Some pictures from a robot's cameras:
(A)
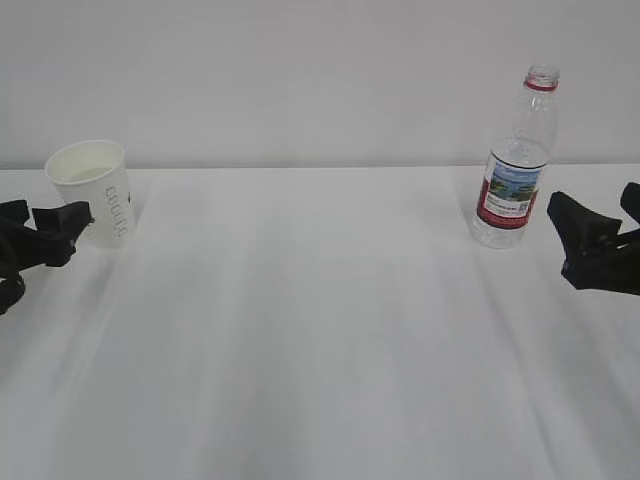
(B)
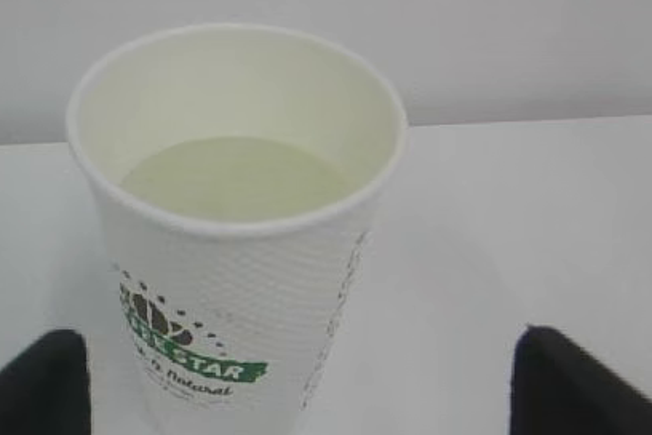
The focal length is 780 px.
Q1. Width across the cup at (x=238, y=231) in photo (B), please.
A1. 2.8 in

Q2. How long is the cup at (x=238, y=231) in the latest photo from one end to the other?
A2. 4.5 in

